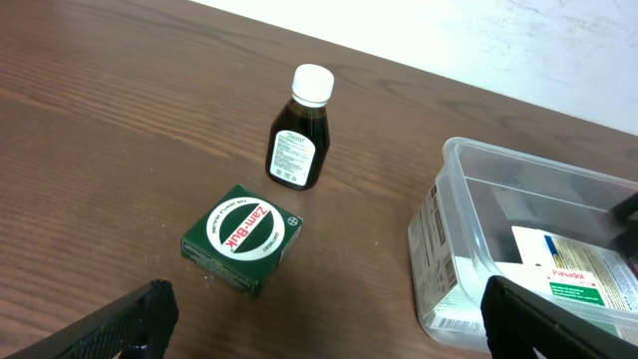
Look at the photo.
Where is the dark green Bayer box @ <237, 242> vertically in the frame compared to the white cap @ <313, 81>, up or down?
down
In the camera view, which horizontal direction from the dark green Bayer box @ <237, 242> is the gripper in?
right
